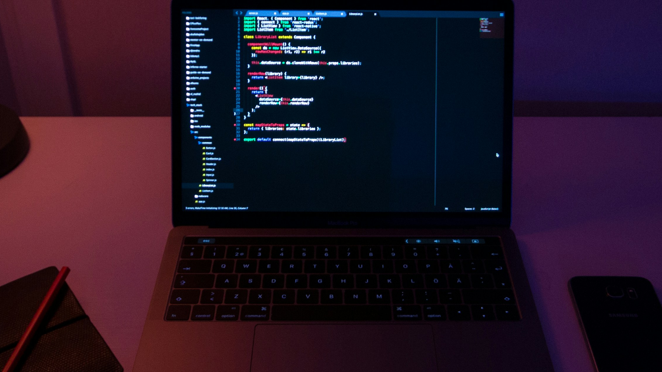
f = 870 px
real length of the laptop keyboard, in millimeters?
261 mm

Of the red pencil and the laptop located at [342, 216], which one is farther from the camera?
The laptop

